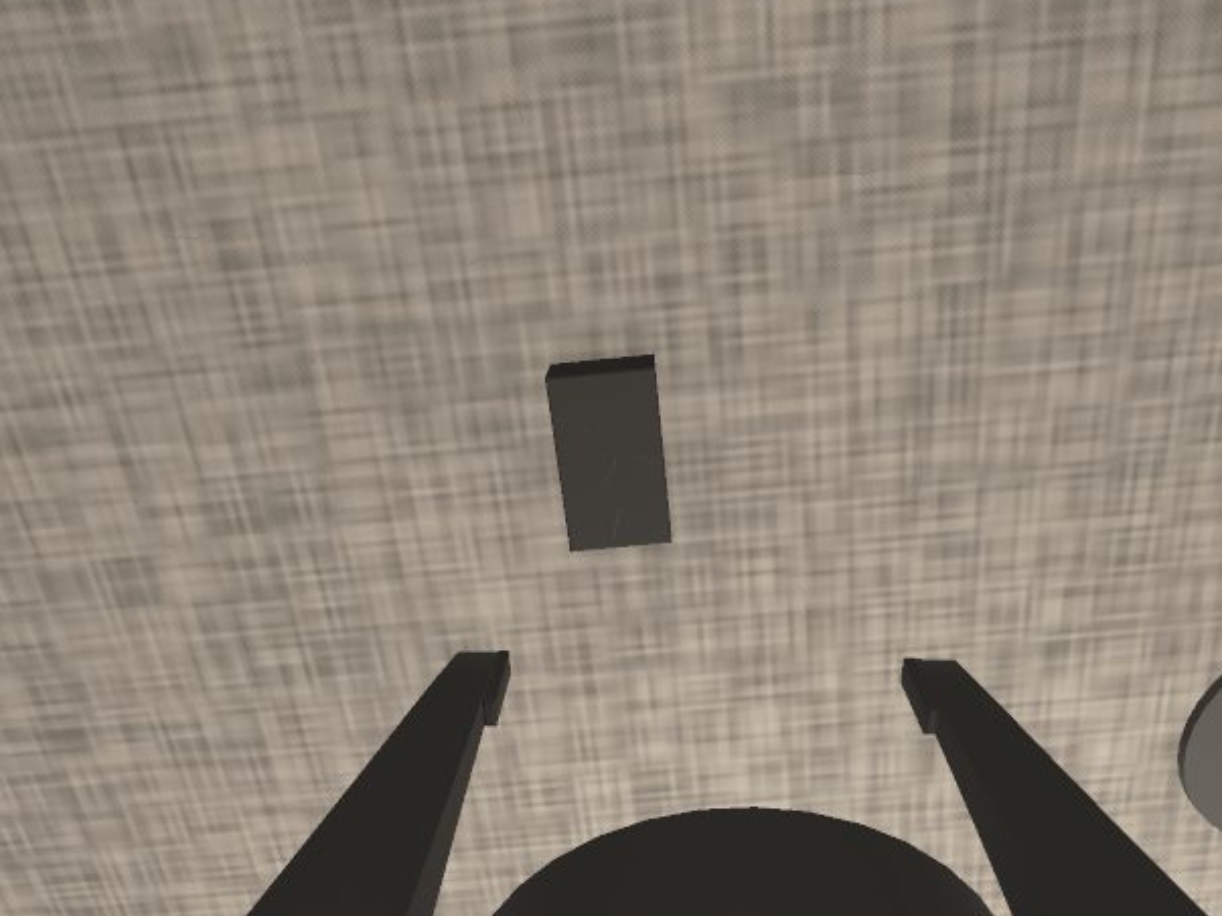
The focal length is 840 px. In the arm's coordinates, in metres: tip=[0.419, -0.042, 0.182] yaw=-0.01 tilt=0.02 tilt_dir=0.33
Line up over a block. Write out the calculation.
Block: at (608, 452)
Where the gripper would land: (675, 436)
Offset right in the image ≈ -0.020 m
Offset up in the image ≈ 0.001 m
Image right, in the arm's axes = (cos(yaw), sin(yaw)) = (cos(-0.01), sin(-0.01)) = (1.000, -0.010)
Image up, in the arm's axes = (-sin(yaw), cos(yaw)) = (0.010, 1.000)
Move = offset right × image right + offset up × image up = -0.020 × (1.000, -0.010) + 0.001 × (0.010, 1.000) = (-0.020, 0.001) m
Goal = tip + move = (0.419, -0.042) + (-0.020, 0.001) = (0.399, -0.041) m
Distance to move = √((-0.020)² + 0.001²) = 0.02002 m
Lined up to begin with (within 0.02 m)? 0.02002 ≥ 0.02, so no
